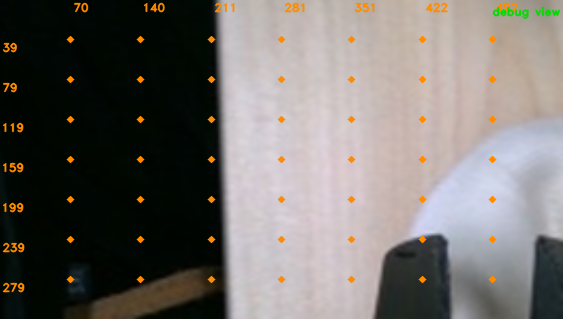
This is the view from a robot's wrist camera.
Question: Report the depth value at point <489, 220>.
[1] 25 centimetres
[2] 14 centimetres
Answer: [2]

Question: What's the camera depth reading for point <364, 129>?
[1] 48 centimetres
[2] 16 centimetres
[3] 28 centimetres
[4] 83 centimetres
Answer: [2]

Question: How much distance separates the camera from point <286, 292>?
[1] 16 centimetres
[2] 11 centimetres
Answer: [1]

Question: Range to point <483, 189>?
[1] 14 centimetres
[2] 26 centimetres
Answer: [1]

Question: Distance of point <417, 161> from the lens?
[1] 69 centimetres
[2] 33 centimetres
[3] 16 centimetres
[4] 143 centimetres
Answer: [3]

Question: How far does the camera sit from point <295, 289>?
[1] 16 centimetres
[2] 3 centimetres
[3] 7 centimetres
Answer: [1]

